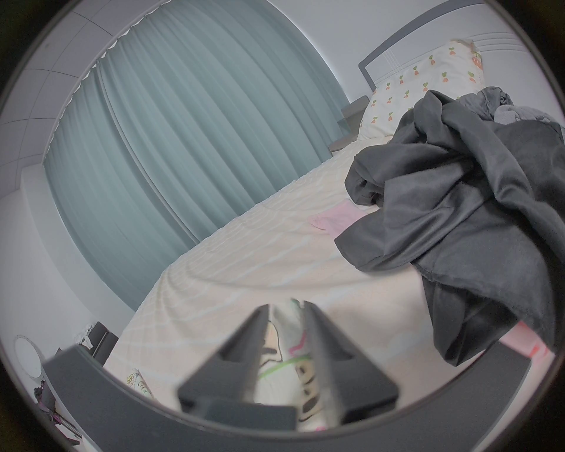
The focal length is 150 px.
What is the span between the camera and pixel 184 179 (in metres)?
1.002

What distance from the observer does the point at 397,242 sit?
10.6cm

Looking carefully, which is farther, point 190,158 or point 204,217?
point 204,217

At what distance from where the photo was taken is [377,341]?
0.320 ft

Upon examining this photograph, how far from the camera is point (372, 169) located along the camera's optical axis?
6.66 inches

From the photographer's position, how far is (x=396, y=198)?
115 millimetres

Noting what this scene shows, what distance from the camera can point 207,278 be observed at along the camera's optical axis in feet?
1.336

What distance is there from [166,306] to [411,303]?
0.636 m

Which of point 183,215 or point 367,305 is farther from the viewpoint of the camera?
point 183,215

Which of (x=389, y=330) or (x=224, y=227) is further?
(x=224, y=227)

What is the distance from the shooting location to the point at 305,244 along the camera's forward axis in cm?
27.9

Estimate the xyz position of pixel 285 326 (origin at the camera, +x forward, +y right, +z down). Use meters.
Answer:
(0.135, 0.004, 0.100)

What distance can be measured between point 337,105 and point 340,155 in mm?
763

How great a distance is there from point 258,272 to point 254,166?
37.06 inches

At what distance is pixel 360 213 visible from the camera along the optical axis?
0.815 feet

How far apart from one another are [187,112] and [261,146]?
2.047 ft

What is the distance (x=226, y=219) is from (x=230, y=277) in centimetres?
89.4

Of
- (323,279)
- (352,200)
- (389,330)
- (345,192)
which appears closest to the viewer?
(389,330)

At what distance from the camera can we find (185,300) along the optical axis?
0.369 m

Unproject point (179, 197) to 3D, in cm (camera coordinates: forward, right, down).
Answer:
(103.8, -79.7, -22.3)

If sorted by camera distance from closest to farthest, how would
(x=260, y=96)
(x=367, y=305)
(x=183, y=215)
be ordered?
(x=367, y=305) < (x=260, y=96) < (x=183, y=215)

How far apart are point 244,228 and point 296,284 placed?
1.511 feet

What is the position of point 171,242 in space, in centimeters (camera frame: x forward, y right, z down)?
(114.4, -96.3, 14.4)
